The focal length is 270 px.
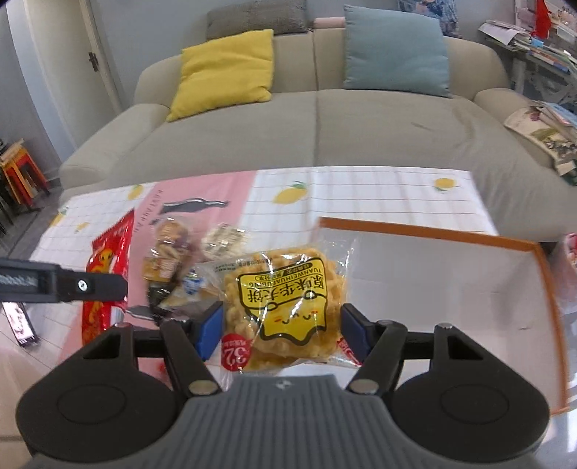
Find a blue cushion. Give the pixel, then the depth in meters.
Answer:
(395, 51), 0.841 meters

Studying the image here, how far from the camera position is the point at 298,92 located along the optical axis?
3.370 feet

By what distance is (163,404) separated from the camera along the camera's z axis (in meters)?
0.046

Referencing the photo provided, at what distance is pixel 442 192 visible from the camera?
493mm

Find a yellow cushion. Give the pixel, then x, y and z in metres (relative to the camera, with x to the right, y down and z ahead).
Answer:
(223, 70), at (-0.259, -0.665, 0.943)

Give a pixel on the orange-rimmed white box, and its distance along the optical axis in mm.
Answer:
(435,282), 349 mm

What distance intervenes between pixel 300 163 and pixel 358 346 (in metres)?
0.592

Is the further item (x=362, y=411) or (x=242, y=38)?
(x=242, y=38)

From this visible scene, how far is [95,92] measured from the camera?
206.2 centimetres

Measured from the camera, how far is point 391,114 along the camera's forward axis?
2.467 ft

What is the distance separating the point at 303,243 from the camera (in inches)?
17.50

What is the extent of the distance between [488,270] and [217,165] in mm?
636

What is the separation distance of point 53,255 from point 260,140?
0.665 meters

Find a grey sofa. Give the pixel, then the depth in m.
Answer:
[318, 121], 0.801 m

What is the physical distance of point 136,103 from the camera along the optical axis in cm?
120.0

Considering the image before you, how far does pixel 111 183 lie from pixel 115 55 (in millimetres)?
1166

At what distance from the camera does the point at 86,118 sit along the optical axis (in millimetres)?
2014

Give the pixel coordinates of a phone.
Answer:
(20, 320)

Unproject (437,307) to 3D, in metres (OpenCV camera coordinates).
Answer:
(0.204, 0.098, 0.326)

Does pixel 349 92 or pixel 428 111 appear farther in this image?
pixel 349 92

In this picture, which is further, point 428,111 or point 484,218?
point 428,111

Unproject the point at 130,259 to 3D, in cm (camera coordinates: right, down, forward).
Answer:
(-31.1, 4.7, 47.5)
